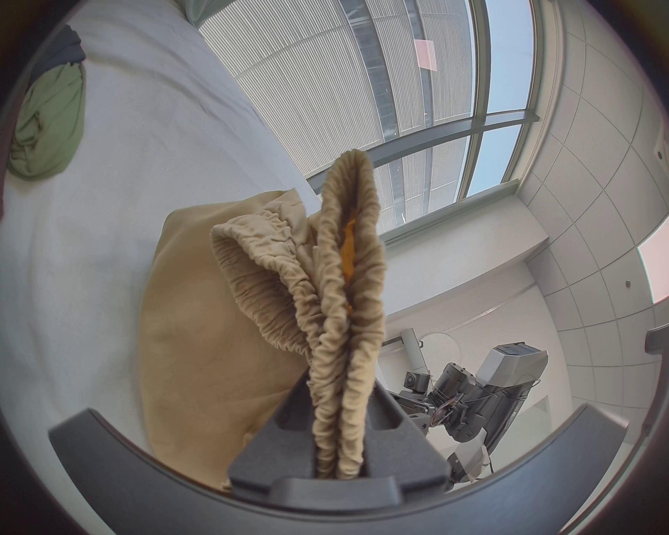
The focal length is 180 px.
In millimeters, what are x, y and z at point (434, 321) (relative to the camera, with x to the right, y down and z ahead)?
(1413, 755, 2297)

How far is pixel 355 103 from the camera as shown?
0.925 metres

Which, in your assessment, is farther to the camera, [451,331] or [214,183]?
[451,331]

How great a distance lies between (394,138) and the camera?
4.005ft

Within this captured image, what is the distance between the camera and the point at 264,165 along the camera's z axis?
529 mm

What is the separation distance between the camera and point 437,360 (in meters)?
2.156

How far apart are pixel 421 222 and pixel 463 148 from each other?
0.929 metres

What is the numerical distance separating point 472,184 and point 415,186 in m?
0.947

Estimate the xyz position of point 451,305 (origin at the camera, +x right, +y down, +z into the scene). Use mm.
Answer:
(1662, 543, 2268)

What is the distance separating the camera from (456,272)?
70.72 inches

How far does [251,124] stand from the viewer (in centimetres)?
54.0

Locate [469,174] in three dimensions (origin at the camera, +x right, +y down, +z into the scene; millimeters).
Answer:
(1573, -1082, 1642)

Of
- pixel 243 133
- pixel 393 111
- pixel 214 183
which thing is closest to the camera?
pixel 214 183

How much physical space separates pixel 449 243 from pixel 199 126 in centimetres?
230.2

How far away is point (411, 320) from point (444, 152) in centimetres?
211.1

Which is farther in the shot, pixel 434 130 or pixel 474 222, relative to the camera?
pixel 474 222

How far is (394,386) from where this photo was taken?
2213 millimetres

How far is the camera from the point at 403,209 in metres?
1.947

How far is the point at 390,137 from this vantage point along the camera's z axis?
121.6cm

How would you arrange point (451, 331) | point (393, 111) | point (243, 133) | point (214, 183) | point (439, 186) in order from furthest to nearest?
point (451, 331) > point (439, 186) > point (393, 111) > point (243, 133) > point (214, 183)

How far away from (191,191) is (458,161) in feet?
7.319

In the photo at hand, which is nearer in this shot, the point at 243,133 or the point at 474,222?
the point at 243,133

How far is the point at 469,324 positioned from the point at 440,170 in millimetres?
2065
